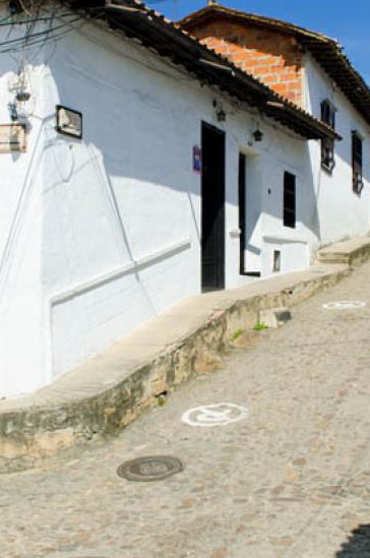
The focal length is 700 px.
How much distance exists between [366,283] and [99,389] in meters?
9.18

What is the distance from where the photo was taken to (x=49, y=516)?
498 cm

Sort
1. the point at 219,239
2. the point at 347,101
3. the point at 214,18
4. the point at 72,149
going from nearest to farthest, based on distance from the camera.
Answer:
the point at 72,149 < the point at 219,239 < the point at 214,18 < the point at 347,101

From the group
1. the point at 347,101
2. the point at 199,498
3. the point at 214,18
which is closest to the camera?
the point at 199,498

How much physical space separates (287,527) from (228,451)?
1.50 meters

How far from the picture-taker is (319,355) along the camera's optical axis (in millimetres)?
8755

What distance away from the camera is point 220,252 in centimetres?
1162

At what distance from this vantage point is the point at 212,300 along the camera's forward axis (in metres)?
9.98

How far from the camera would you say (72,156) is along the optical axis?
24.4 feet

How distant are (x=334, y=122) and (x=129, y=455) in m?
13.6

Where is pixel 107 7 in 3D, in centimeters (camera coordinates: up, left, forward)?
(275, 79, 712)

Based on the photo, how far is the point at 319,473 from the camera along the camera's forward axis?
535cm

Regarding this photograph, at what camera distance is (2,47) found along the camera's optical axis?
23.0 ft

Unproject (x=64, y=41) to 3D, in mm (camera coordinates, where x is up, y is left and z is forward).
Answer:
(2445, 1236, 7228)

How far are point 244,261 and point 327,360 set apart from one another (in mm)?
5104

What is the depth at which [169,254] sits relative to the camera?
961cm

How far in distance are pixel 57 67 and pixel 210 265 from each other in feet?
17.3

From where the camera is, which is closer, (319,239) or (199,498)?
(199,498)

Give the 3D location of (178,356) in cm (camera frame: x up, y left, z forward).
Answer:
(-86, 7, 782)

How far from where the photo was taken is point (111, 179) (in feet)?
26.8

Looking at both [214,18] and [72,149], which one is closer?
[72,149]

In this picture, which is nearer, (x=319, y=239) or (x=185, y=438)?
(x=185, y=438)

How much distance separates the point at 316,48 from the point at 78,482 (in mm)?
12107
